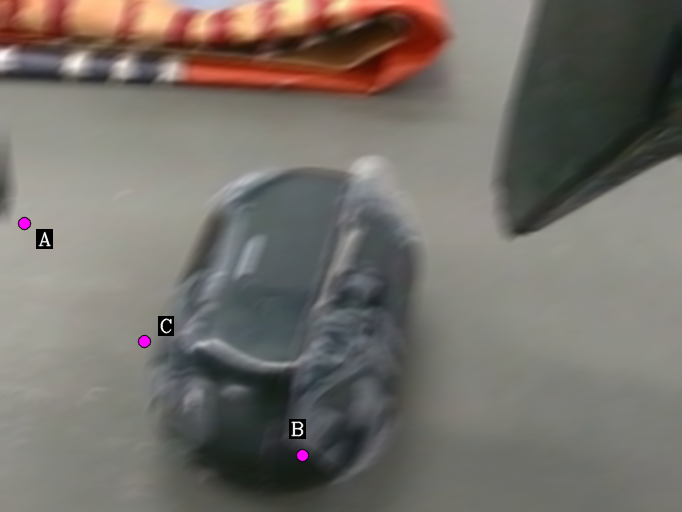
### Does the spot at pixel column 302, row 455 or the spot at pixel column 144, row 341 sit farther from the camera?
The spot at pixel column 144, row 341

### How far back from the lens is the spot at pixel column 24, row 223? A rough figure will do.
19 centimetres

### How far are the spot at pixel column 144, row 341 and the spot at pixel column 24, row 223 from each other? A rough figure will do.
4 centimetres

